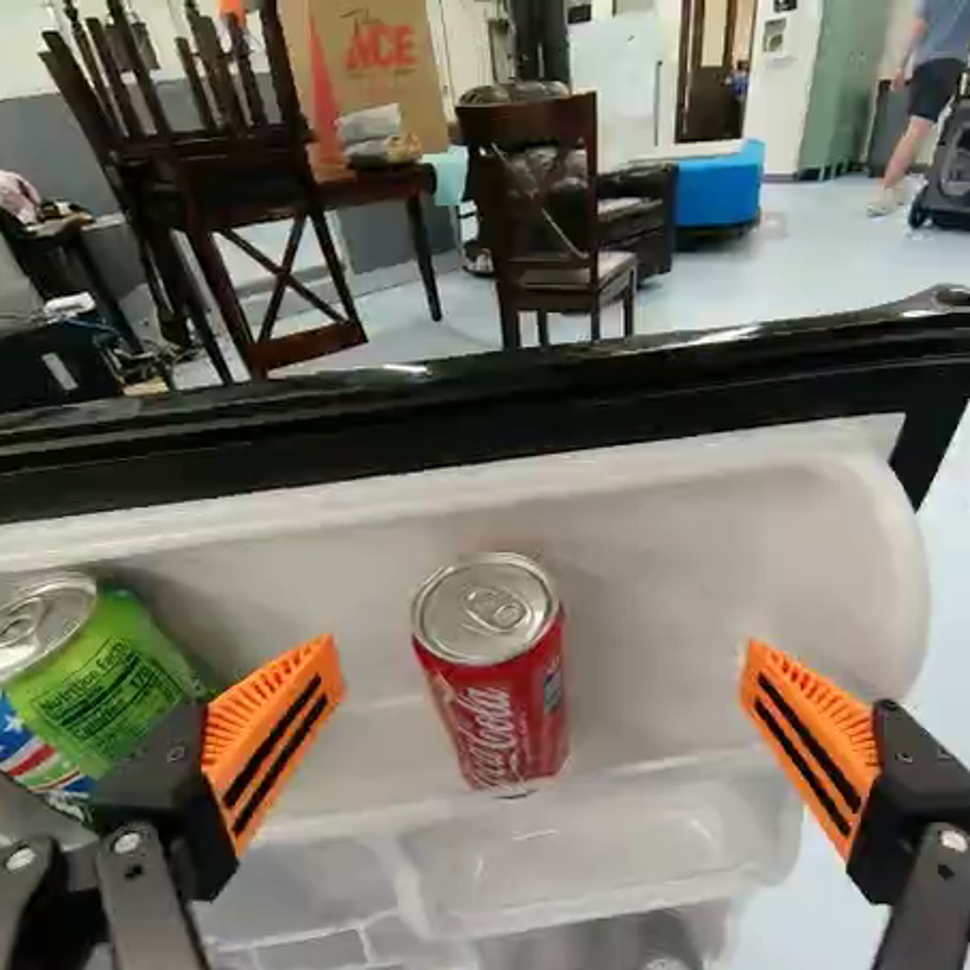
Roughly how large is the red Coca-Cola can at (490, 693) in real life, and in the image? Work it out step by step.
Physical size: about 10.0 cm
Edges: (485, 553), (494, 786)
Size in pixels = sqrt((494 - 485)^2 + (786 - 553)^2) = 233 px
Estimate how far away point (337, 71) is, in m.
1.791
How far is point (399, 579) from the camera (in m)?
0.216
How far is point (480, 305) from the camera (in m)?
3.030
